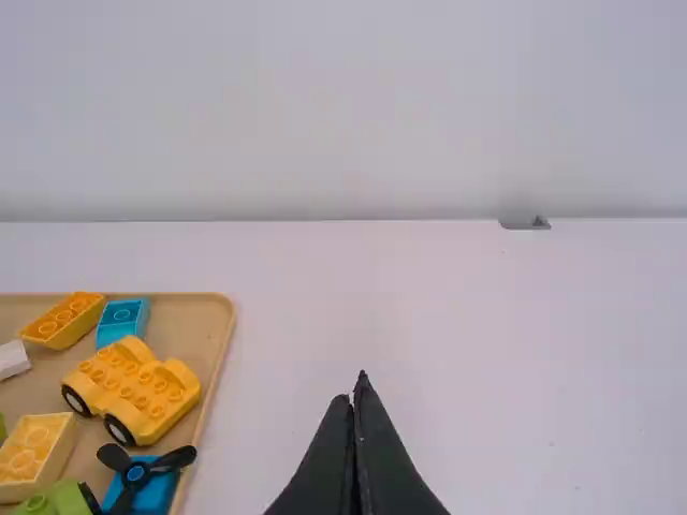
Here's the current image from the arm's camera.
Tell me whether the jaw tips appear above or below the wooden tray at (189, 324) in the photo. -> below
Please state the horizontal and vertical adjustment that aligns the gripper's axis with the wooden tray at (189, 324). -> 15.2 cm left, then 15.0 cm down
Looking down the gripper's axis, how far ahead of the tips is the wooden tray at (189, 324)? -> 25.2 cm
